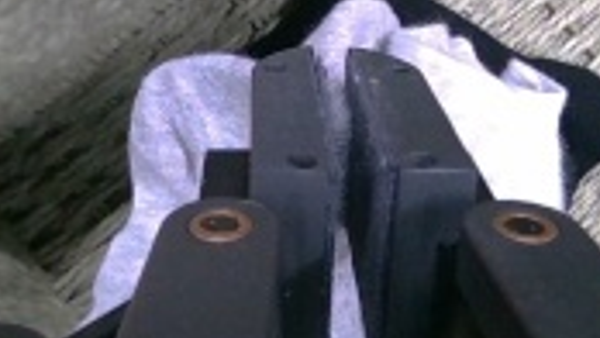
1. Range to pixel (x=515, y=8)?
250 mm
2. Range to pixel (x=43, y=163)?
239 mm
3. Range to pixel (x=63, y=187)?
239 mm
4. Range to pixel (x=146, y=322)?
64 mm
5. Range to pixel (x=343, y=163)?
121 mm
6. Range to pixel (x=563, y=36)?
253 mm
